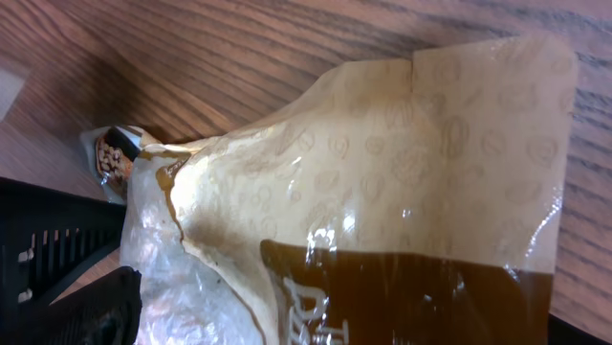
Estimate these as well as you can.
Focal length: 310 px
From the lens, point 30,119 is about 0.221 m away.
The distance from the camera to point 293,106 is 0.144 m.
The vector from point 378,33 to point 237,77 has a length of 0.070 m.
By my estimate, point 378,33 is 0.127 m from the camera.
The z-distance from the camera to point 237,77 is 0.154 m.
Relative to the camera, point 55,219 sits at a depth of 0.144 m.
The camera sees point 376,21 at a depth of 0.126 m.
